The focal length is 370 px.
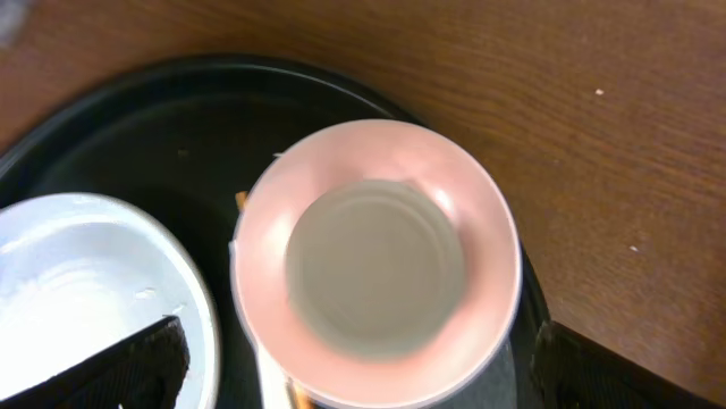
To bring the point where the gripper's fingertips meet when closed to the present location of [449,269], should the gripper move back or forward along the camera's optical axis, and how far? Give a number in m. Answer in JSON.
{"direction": "forward", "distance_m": 0.054}

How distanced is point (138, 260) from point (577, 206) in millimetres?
247

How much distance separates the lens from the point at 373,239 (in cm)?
15.3

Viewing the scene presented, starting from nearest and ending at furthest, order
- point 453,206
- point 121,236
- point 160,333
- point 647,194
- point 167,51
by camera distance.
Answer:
point 160,333 → point 453,206 → point 647,194 → point 121,236 → point 167,51

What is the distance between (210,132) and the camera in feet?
0.72

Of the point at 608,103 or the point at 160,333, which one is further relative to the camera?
the point at 608,103

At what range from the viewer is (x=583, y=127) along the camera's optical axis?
201mm

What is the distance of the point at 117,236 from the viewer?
0.21m

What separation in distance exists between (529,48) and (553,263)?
122mm

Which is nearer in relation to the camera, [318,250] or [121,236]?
[318,250]

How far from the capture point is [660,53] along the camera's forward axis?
0.20 meters

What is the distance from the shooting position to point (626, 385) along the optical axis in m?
0.06

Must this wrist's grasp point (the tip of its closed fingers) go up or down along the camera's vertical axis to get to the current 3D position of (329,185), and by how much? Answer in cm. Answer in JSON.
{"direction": "up", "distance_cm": 4.2}

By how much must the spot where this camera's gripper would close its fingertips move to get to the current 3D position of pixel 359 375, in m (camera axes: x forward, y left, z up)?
(0.055, 0.000, -0.036)

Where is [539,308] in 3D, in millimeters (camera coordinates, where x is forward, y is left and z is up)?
(183, -90, -53)

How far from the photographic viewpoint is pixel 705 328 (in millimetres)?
180

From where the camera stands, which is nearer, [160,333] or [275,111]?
[160,333]

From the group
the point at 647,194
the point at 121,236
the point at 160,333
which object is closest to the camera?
the point at 160,333

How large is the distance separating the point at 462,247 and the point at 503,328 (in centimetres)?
3.5

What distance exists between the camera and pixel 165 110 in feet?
0.73

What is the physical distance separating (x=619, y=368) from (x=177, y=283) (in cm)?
20.6

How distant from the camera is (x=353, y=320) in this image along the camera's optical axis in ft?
0.49

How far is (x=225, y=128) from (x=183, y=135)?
0.087 feet

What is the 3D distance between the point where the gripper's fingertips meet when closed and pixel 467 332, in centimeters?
7.0

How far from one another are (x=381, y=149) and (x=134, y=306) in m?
0.17

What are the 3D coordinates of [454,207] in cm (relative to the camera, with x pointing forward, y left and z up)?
(15.2, -3.9, -0.2)

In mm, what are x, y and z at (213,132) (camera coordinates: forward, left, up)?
(219, 87, 42)
